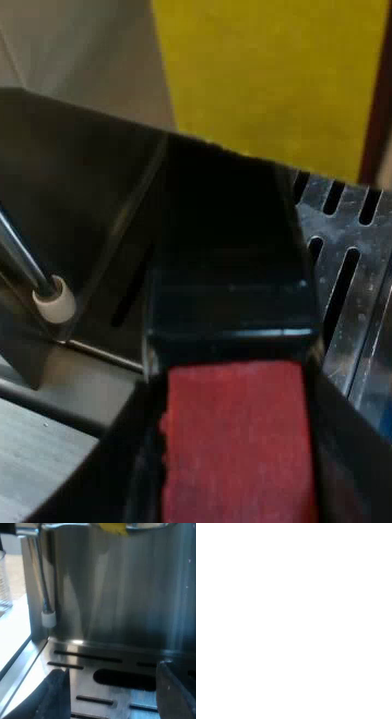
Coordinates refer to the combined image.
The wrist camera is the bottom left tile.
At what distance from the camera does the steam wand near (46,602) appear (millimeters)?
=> Roughly 243 mm.
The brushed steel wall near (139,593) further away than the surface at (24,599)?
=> Nope.
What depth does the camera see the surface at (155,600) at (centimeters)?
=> Roughly 22.6 cm.
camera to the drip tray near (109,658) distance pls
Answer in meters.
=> Roughly 0.244 m.
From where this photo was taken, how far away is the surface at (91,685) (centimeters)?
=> Roughly 21.7 cm.
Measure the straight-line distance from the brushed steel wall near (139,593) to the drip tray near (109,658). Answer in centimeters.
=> Roughly 6.6 cm.
